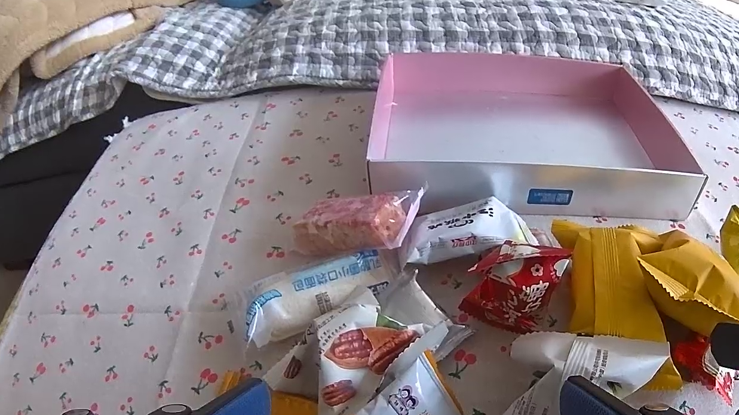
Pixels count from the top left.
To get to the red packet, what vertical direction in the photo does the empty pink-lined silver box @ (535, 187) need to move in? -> down
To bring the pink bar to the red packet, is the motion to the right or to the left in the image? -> right
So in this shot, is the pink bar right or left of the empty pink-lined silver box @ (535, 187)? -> left
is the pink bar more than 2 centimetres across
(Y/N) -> Y
